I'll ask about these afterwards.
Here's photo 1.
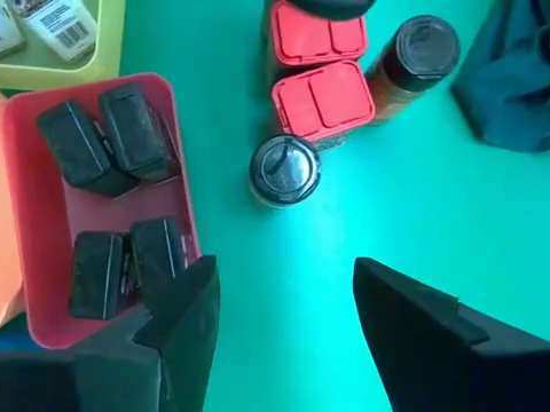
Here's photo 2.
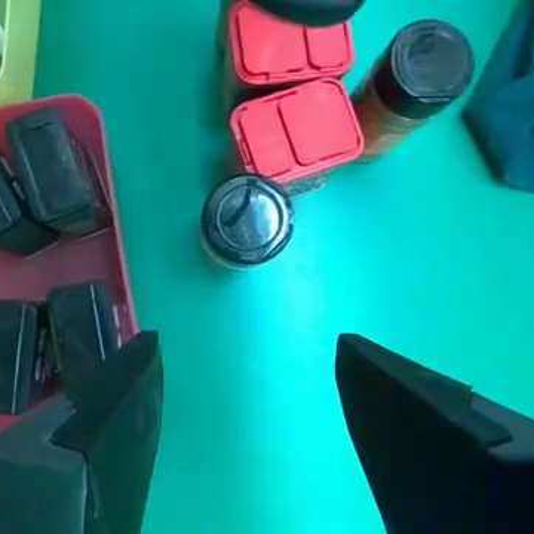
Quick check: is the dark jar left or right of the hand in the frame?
right
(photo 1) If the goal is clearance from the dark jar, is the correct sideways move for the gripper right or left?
left
